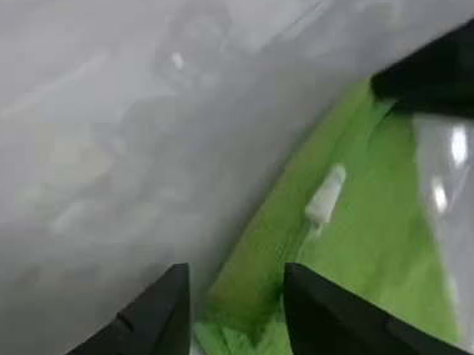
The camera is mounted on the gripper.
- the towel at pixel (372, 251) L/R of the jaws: right
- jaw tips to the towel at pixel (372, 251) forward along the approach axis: 5 centimeters
